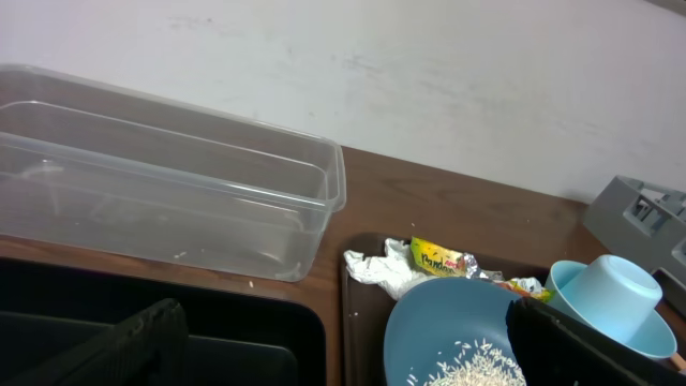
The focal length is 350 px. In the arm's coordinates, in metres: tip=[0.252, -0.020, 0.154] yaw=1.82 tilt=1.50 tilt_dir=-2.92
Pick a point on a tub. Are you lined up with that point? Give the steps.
Tub: pixel (161, 183)
Spot straight below the gripper: below the picture
Offset right in the picture ≈ -0.112 m
Offset up in the picture ≈ 0.151 m
Picture right, in the arm's axes = (cos(yaw), sin(yaw)) = (cos(1.82), sin(1.82)) = (-0.247, 0.969)
Picture up, in the arm's axes = (-sin(yaw), cos(yaw)) = (-0.969, -0.247)
Move = offset right × picture right + offset up × picture up = -0.112 × (-0.247, 0.969) + 0.151 × (-0.969, -0.247) = (-0.119, -0.146) m
Target = tip + move = (0.252, -0.020) + (-0.119, -0.146) = (0.133, -0.166) m
Distance to move = √((-0.119)² + (-0.146)²) = 0.188 m
Lined up (within 0.02 m)? 0.188 ≥ 0.02, so no
